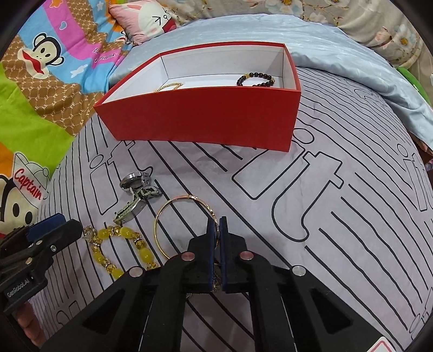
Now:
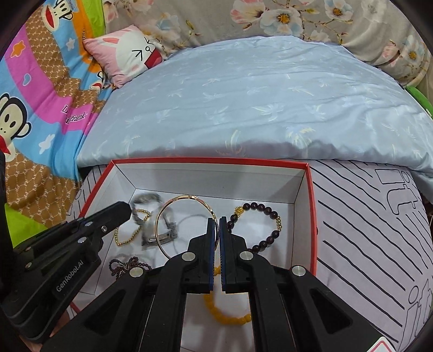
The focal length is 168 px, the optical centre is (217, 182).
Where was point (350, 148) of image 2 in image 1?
[319, 59]
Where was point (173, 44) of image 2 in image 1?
[187, 15]
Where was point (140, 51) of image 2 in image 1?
[159, 17]
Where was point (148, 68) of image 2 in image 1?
[164, 32]
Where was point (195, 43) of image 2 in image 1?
[207, 15]
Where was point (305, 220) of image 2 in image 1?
[283, 60]
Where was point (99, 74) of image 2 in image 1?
[123, 32]
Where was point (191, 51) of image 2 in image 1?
[203, 21]
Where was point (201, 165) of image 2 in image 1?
[224, 46]
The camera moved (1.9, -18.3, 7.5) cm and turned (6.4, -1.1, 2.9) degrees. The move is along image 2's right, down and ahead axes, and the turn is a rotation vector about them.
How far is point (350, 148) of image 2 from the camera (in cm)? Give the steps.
Same point in image 1: (319, 59)
Lens distortion: too large to triangulate
Depth ~ 16.8 cm
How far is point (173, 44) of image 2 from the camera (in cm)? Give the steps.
Same point in image 1: (187, 15)
Lens distortion: too large to triangulate
Depth ~ 68.2 cm
